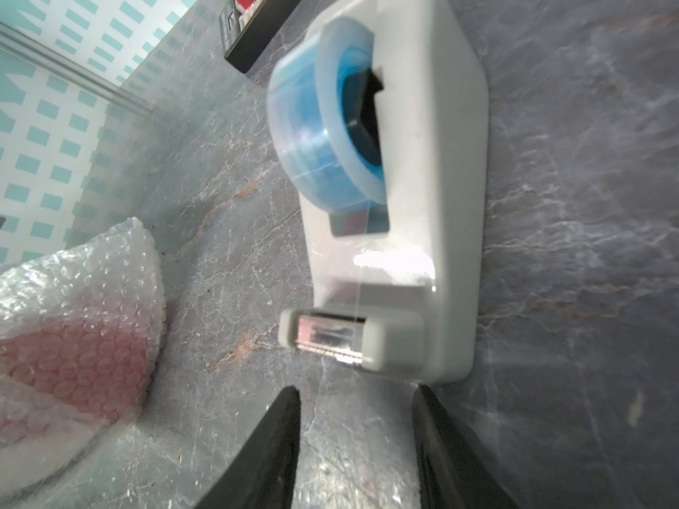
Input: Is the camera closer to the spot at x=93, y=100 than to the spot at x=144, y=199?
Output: No
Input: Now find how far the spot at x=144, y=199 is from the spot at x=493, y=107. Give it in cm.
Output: 38.5cm
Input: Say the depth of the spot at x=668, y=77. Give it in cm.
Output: 7.3cm
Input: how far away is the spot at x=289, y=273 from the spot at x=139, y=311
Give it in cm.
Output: 12.5cm
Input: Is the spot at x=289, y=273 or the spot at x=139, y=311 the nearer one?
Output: The spot at x=289, y=273
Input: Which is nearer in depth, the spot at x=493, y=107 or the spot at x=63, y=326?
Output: The spot at x=493, y=107
